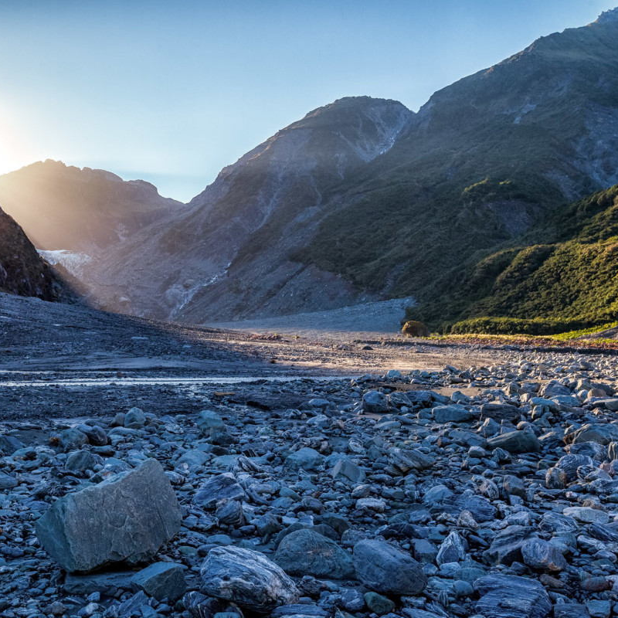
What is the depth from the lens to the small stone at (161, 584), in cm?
345.5
